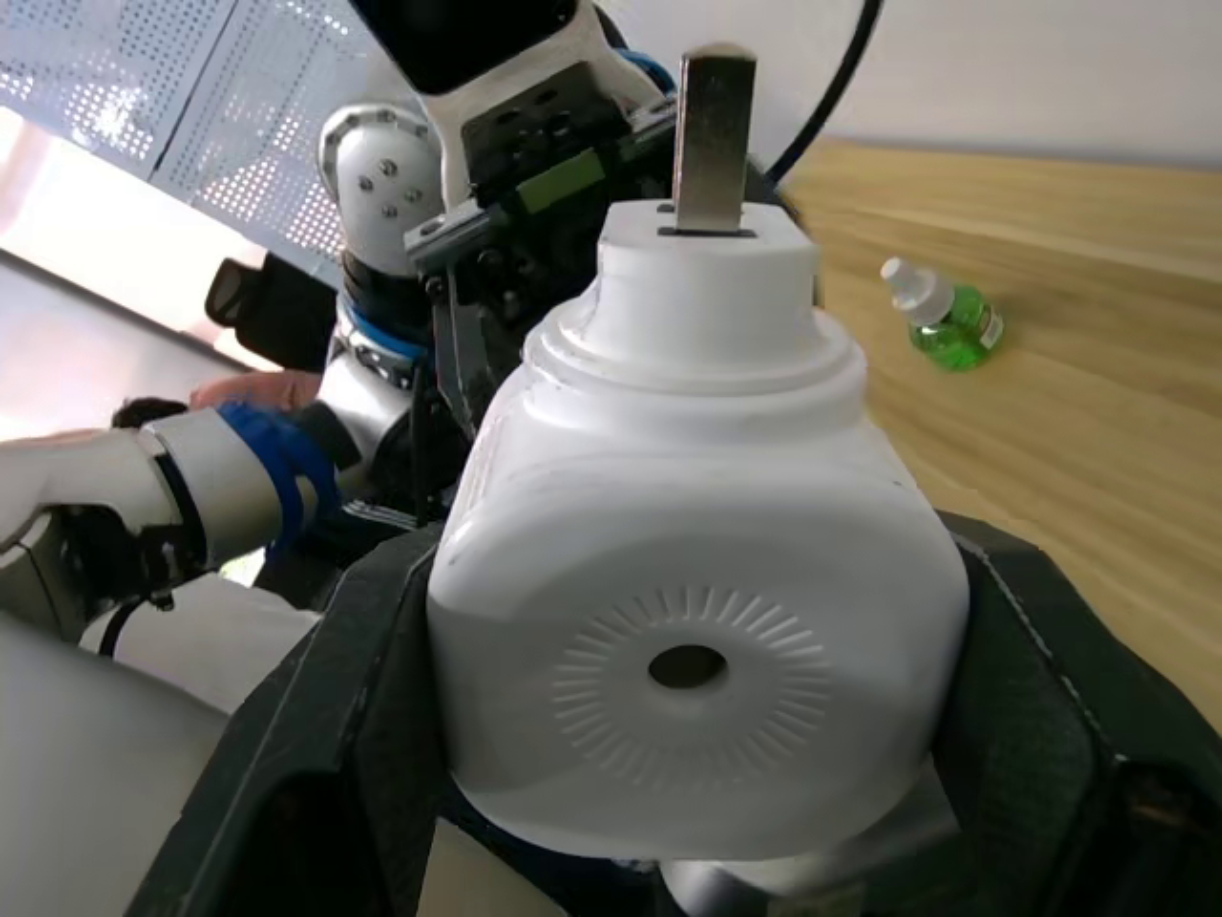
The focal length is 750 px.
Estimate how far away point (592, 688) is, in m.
0.079
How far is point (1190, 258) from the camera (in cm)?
34.2
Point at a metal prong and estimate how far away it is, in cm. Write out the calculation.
Pixel: (718, 71)
Edge pixels: (705, 232), (720, 45)
Span in pixels = sqrt((720 - 705)^2 + (232 - 45)^2) = 188 px
Real span: about 1.7 cm
Distance from the camera = focal length * real span / span in pixels = 750 * 1.7 / 188 = 6.8 cm
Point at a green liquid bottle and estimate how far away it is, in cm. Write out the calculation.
Pixel: (957, 329)
Edge pixels: (912, 342), (956, 284)
Span in pixels = sqrt((956 - 912)^2 + (342 - 284)^2) = 73 px
Real span: about 3.9 cm
Distance from the camera = focal length * real span / span in pixels = 750 * 3.9 / 73 = 40.1 cm
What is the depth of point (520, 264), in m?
0.174
